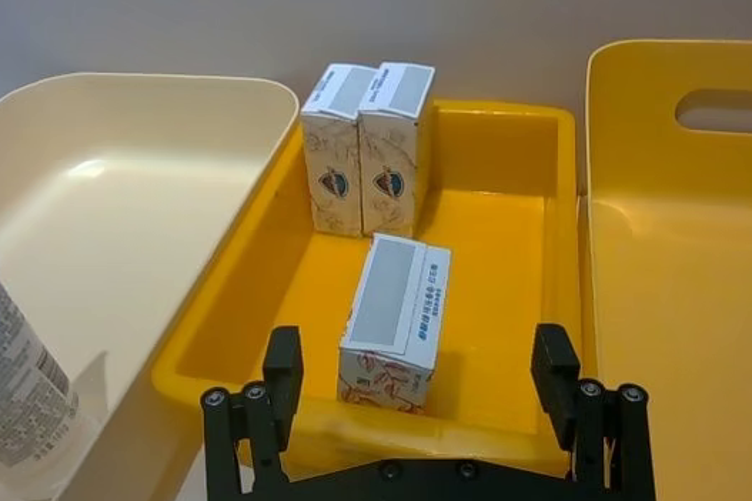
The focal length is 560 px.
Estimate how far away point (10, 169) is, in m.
0.438
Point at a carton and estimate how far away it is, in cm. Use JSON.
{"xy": [388, 348], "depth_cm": 20.1}
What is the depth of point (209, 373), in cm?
27.0
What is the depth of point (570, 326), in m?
0.243
